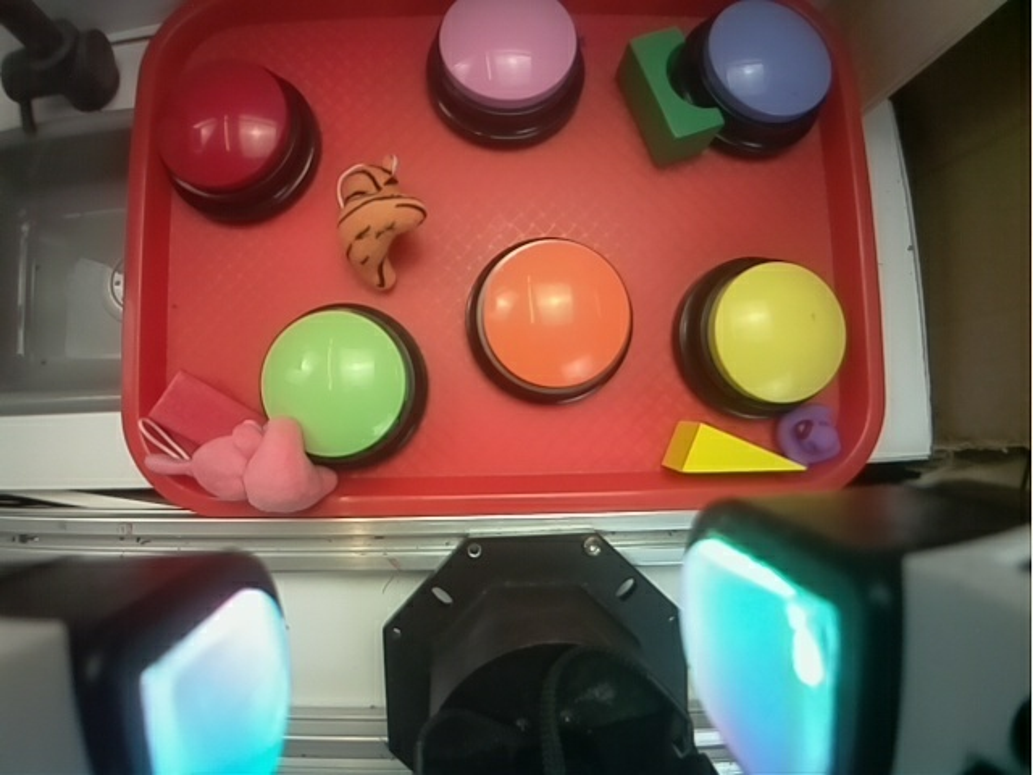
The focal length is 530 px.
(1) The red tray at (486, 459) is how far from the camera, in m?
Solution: 0.287 m
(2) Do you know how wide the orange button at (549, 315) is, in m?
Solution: 0.079 m
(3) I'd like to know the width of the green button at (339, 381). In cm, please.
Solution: 7.1 cm
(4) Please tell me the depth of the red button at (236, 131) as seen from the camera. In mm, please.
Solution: 258 mm
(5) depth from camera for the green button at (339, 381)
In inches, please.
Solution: 10.0 in
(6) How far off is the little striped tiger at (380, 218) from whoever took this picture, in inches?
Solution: 9.7 in
